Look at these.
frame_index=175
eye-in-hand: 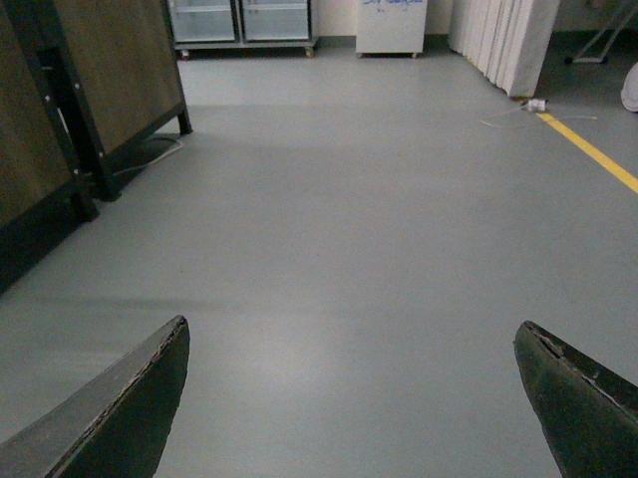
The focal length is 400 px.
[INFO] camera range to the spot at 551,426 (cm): 8.5
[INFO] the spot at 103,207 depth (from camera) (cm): 129.5
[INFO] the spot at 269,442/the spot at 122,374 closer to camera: spot at 122,374
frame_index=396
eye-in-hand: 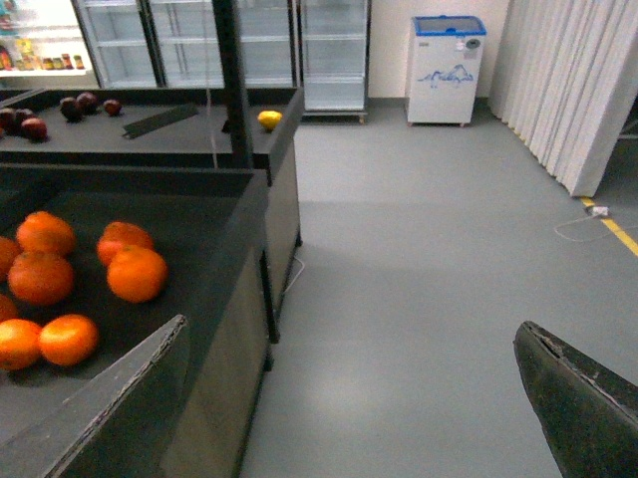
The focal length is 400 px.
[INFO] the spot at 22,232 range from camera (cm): 78.2
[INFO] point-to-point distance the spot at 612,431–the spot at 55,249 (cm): 92.5
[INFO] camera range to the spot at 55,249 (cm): 78.9
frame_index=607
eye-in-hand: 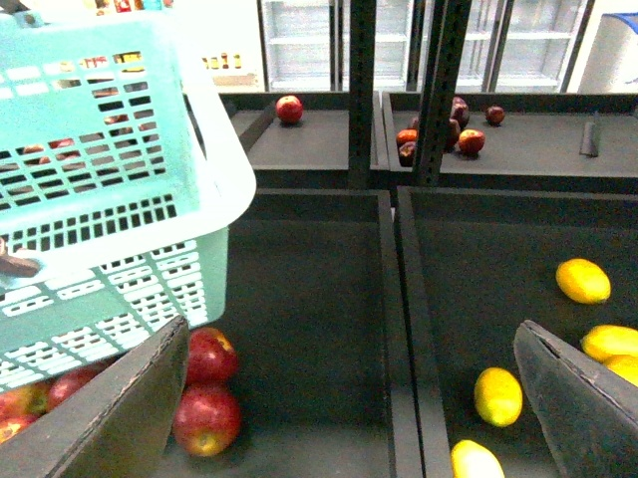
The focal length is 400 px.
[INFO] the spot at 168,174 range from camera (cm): 45.7
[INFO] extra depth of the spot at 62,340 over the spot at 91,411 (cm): 22.3
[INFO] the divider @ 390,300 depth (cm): 63.6
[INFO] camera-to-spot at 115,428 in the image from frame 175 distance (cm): 6.9
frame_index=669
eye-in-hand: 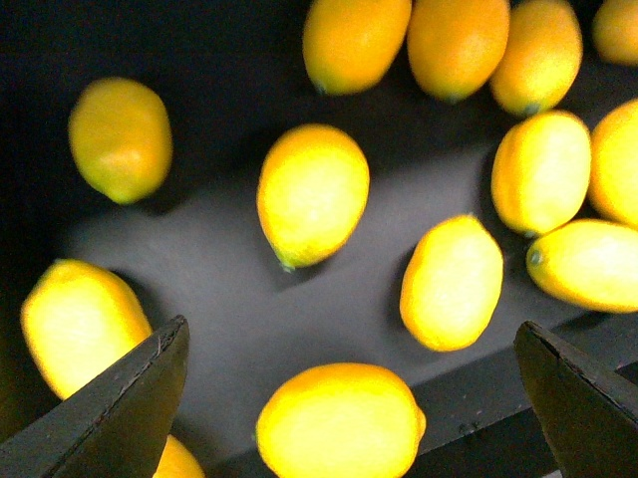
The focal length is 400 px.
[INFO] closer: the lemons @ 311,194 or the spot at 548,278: lemons @ 311,194
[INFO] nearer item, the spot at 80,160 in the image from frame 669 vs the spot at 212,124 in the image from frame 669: spot at 80,160 in the image from frame 669
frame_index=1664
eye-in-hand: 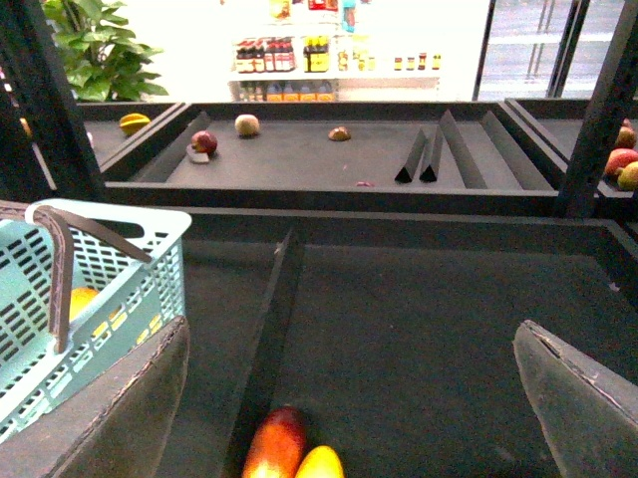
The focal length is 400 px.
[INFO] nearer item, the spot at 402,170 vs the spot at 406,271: spot at 406,271
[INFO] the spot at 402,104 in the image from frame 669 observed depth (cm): 28.5
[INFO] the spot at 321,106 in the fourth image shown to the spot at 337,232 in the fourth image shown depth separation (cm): 6.8
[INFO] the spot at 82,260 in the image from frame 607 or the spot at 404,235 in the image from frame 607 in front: spot at 82,260 in the image from frame 607
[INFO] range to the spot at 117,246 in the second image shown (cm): 75.8
